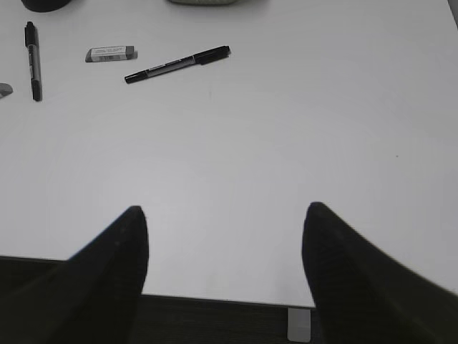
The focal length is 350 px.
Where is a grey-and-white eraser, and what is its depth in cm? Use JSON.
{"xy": [124, 51], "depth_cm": 45.0}
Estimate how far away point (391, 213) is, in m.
0.349
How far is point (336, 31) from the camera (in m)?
0.478
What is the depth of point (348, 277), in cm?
8.4
